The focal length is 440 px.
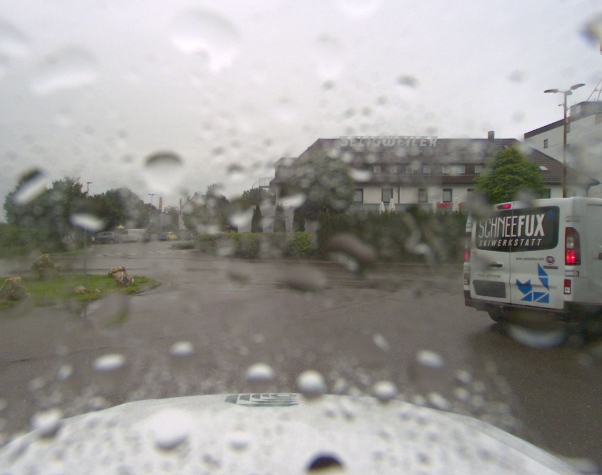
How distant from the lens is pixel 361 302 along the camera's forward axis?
9881 millimetres

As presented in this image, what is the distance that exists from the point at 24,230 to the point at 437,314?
38.4m

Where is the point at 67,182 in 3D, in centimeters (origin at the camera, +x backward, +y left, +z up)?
(-3583, 2021, 471)

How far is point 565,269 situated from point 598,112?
241ft

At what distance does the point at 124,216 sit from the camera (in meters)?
66.7

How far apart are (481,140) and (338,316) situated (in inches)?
2028

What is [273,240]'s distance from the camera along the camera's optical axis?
31.0 meters

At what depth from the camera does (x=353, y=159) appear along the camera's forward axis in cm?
4955

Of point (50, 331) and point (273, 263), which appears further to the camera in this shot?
point (273, 263)

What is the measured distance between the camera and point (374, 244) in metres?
26.5

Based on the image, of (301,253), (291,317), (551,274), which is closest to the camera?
(551,274)

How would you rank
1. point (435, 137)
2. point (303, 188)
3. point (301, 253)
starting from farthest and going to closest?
point (435, 137) > point (303, 188) > point (301, 253)

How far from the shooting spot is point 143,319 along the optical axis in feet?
24.4

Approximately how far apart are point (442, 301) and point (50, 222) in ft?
109

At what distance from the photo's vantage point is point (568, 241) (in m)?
6.04

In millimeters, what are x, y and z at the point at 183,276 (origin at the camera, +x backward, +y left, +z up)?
(-16514, 4569, -1465)

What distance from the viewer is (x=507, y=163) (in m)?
27.4

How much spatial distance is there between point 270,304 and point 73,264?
18385mm

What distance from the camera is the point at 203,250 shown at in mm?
33822

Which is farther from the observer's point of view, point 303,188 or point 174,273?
point 303,188

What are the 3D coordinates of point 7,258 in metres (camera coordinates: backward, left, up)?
(-30.41, 21.73, -1.58)

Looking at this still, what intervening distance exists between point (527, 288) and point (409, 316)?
223 centimetres

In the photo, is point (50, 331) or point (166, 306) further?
point (166, 306)
